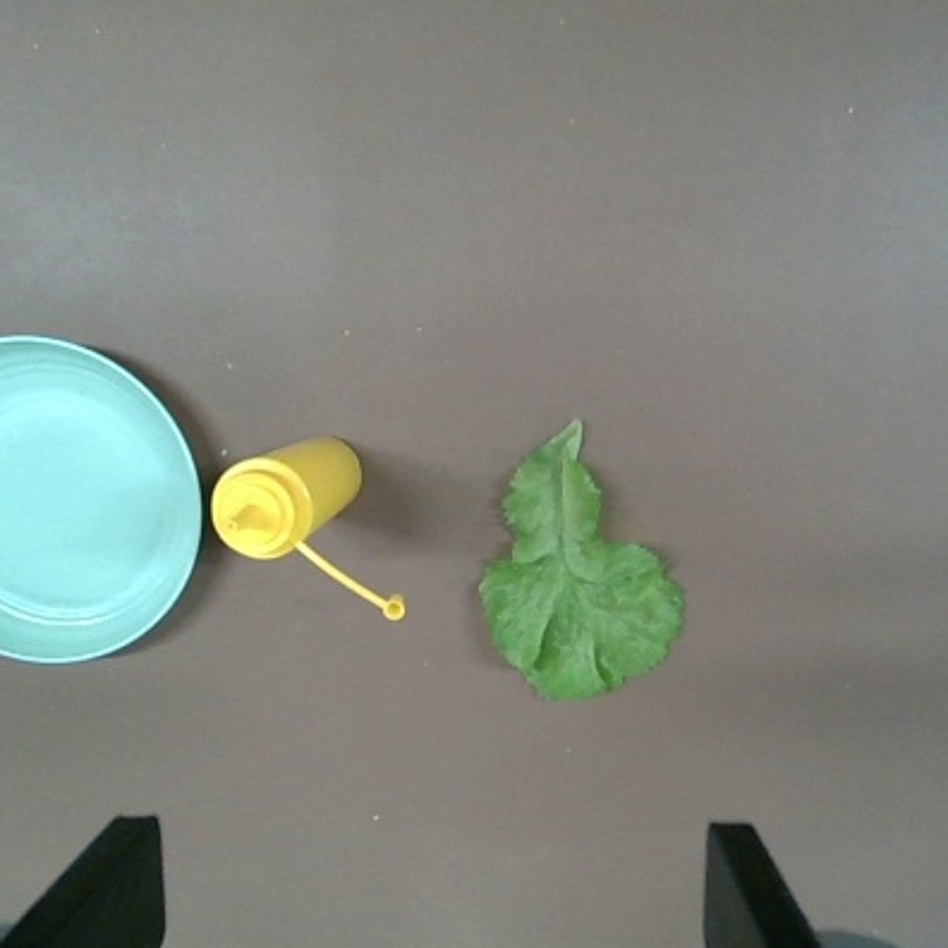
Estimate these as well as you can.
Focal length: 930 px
Project the fingertip-to-yellow squeeze bottle vector onto the approach axis: how long is it?
A: 26 centimetres
B: 13 centimetres
A: 26 centimetres
In the left-right direction, how far is the yellow squeeze bottle from the fingers?
A: 9 centimetres right
B: 9 centimetres left
B: 9 centimetres left
Where's the green lettuce leaf relative to the claw, left or right?
A: right
B: left
A: right
How big a vertical shift, in the gripper frame, aims the gripper at the yellow squeeze bottle?
A: 3 centimetres up
B: 3 centimetres down
A: 3 centimetres up
